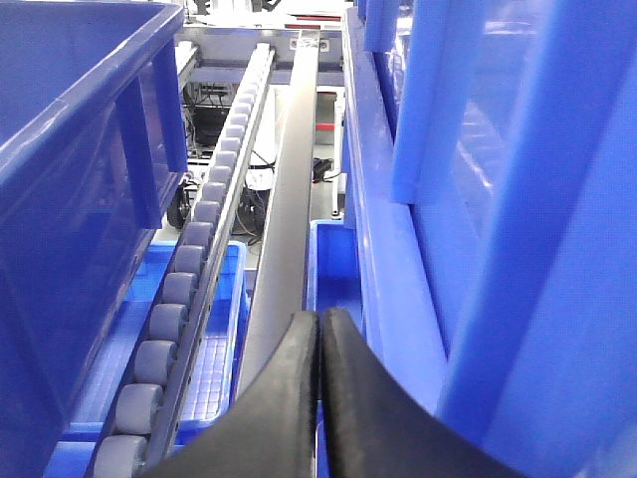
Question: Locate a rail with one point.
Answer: (289, 199)

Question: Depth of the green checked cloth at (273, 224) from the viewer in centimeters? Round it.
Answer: I can't tell, because I don't see any green checked cloth.

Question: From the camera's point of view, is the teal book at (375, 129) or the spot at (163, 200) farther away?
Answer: I don't see any teal book in this image.

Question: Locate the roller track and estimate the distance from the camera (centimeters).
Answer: (190, 270), 44 cm

